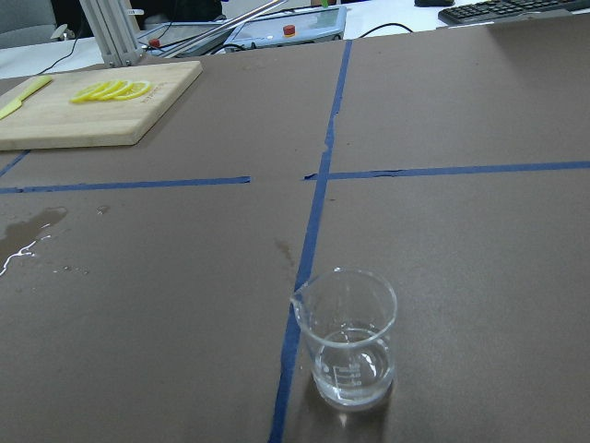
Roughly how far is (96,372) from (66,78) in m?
0.609

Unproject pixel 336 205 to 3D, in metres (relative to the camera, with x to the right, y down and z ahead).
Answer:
(0.034, -0.013, 0.364)

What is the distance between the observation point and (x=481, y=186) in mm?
354

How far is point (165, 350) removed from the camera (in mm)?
274

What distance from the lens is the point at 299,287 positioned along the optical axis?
0.298 metres

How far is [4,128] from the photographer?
57.8 centimetres

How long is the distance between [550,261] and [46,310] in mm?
359

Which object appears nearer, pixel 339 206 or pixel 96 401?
pixel 96 401

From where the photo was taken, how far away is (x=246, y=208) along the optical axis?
15.01 inches

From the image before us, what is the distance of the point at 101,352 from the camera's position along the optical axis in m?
0.280

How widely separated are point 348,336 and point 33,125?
0.533 m

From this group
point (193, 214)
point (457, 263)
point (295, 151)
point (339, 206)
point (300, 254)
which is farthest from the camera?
point (295, 151)

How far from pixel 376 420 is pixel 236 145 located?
1.102 feet

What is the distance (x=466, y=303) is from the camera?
0.874 feet

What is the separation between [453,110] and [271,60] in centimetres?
33.1

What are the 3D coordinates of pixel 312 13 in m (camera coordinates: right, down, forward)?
(0.042, -0.552, 1.139)

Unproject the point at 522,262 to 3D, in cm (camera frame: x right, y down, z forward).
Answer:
(15.1, 2.8, 28.5)

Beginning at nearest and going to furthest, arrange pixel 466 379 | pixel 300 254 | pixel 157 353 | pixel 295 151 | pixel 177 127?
pixel 466 379 < pixel 157 353 < pixel 300 254 < pixel 295 151 < pixel 177 127

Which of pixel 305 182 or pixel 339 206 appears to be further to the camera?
pixel 305 182

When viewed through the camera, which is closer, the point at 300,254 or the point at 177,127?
the point at 300,254

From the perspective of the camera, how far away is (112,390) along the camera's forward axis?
10.09 inches

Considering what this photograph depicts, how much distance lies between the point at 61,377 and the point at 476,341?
25.5 cm

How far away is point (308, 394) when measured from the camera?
0.236 metres
